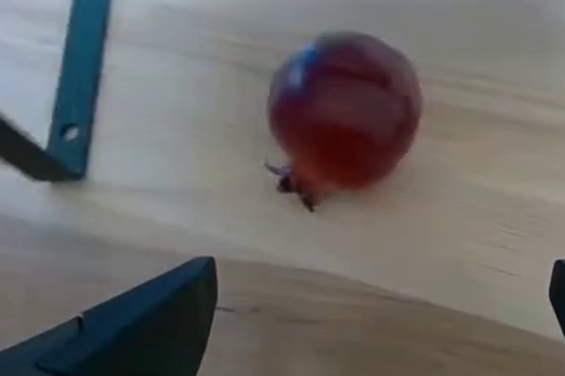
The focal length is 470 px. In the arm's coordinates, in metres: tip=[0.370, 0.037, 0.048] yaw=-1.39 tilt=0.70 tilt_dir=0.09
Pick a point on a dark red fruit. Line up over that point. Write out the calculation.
Dark red fruit: at (344, 109)
Going straight down, the gripper lands at: (364, 302)
Error right in the image ≈ -0.008 m
Error up in the image ≈ 0.048 m
Image right, in the arm's axes = (cos(yaw), sin(yaw)) = (cos(-1.39), sin(-1.39)) = (0.180, -0.984)
Image up, in the arm's axes = (-sin(yaw), cos(yaw)) = (0.984, 0.180)
Move = error right * image right + error up * image up = -0.008 * (0.180, -0.984) + 0.048 * (0.984, 0.180) = (0.046, 0.017) m
Target = tip + move = (0.370, 0.037) + (0.046, 0.017) = (0.416, 0.054) m
Distance to move = sqrt(0.046^2 + 0.017^2) = 0.049 m
Lined up before moving (within 0.02 m)? 0.049 >= 0.02, so no
